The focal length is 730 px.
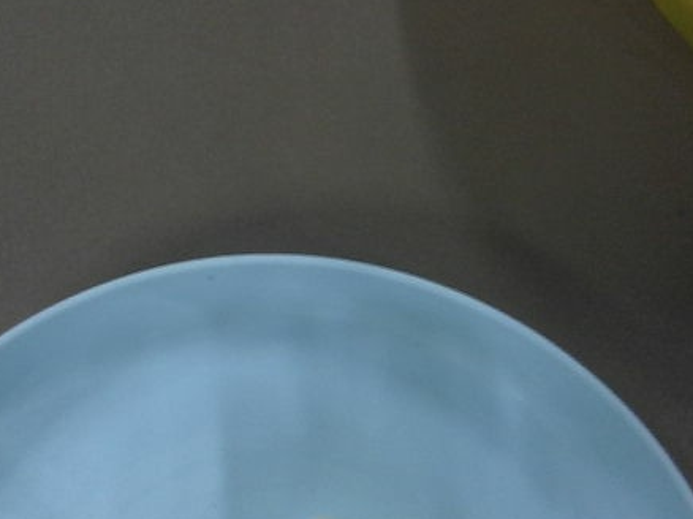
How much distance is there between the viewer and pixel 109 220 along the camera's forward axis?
0.529 ft

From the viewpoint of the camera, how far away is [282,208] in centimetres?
16.2

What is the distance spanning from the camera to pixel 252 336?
0.492 feet

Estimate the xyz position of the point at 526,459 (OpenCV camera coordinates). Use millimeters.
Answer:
(37, 41, 153)

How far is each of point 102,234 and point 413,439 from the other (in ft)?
0.27

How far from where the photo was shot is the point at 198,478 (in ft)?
0.50

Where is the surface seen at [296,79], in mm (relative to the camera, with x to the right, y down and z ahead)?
(-11, -40, 163)

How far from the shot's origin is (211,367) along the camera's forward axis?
151 mm

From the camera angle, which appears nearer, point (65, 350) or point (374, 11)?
point (65, 350)

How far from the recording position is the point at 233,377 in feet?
0.50

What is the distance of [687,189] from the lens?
16.5cm

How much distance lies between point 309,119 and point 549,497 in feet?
0.31

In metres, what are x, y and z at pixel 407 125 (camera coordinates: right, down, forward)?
(0.013, -0.029, 0.163)

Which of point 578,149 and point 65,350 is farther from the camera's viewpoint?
point 578,149

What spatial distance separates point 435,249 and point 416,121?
28 mm

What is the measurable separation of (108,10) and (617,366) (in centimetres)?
13.7

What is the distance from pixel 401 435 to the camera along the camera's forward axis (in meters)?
0.15

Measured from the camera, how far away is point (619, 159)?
165 millimetres

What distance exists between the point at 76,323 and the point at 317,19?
0.274 feet
